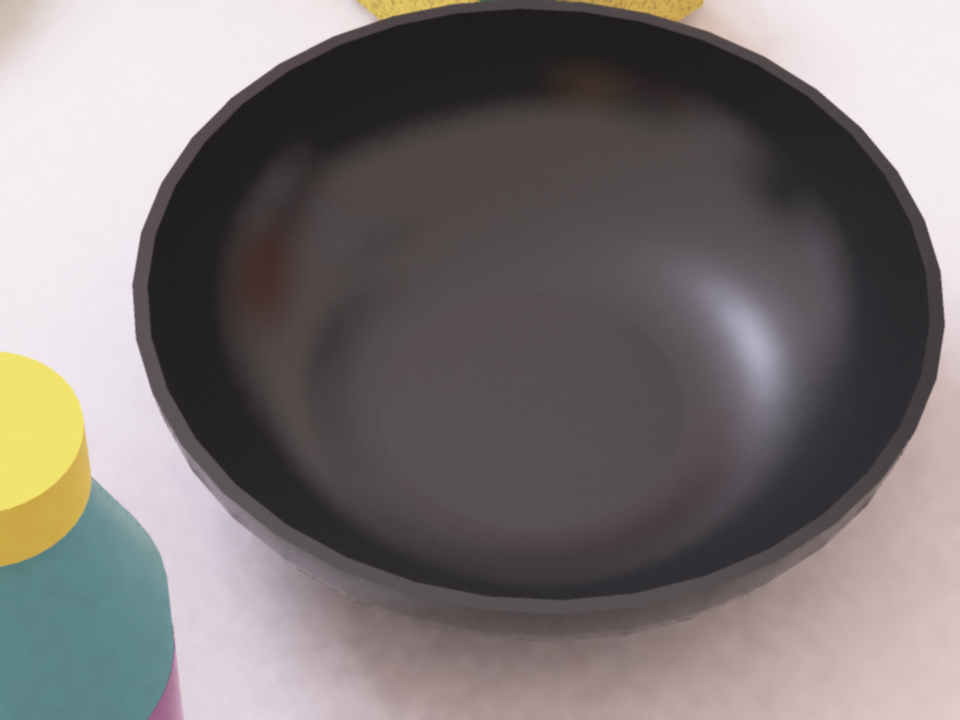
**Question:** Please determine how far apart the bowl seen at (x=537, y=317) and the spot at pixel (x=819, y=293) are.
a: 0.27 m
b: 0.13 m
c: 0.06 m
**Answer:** c: 0.06 m

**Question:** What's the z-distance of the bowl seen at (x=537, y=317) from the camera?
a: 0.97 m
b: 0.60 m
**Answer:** b: 0.60 m

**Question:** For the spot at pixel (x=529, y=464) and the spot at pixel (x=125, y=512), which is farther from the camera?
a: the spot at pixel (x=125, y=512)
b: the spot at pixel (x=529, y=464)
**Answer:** b: the spot at pixel (x=529, y=464)

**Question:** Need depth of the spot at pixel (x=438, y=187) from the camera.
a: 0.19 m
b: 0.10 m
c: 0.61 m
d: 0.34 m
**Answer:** c: 0.61 m

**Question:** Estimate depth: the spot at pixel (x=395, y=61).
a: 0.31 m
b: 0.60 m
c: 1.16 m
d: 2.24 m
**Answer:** b: 0.60 m

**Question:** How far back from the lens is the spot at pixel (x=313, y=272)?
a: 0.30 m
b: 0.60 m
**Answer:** b: 0.60 m

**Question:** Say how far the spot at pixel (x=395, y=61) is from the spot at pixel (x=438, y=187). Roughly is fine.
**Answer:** 0.03 m

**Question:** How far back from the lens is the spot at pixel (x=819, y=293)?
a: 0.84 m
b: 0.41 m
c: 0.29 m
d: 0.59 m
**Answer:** d: 0.59 m

